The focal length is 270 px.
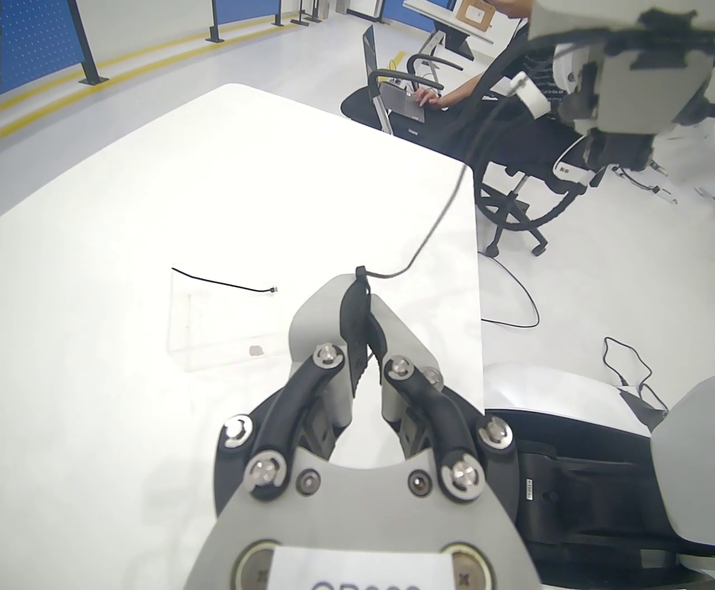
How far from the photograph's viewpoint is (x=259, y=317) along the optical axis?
27.9 centimetres

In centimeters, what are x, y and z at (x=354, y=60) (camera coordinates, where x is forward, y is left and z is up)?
(298.1, 11.5, 273.2)

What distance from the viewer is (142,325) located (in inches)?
9.61

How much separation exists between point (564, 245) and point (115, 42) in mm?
3294

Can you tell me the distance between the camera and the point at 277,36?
2.902 meters

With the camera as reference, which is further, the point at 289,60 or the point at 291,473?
the point at 289,60

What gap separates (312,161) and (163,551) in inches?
20.38

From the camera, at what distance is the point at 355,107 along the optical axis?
102.4 cm

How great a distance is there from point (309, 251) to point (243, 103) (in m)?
0.429

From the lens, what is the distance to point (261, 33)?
109.91 inches

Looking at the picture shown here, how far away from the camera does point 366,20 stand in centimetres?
464.2

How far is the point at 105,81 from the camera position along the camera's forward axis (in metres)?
1.594

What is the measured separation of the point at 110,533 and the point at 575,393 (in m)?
0.831

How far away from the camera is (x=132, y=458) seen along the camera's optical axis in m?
0.186

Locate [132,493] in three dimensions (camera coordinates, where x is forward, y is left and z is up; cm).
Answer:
(17.5, 16.5, -14.1)

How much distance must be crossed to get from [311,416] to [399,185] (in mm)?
483

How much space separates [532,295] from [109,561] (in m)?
1.589

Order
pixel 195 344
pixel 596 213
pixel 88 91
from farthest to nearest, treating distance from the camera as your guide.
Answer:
pixel 596 213 → pixel 88 91 → pixel 195 344

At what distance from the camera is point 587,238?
1.788 m

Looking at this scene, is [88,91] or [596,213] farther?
[596,213]

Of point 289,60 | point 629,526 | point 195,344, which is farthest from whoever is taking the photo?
point 289,60

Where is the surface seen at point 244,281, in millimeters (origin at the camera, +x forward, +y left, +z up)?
(299, 135, 15)

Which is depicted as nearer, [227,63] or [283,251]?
[283,251]
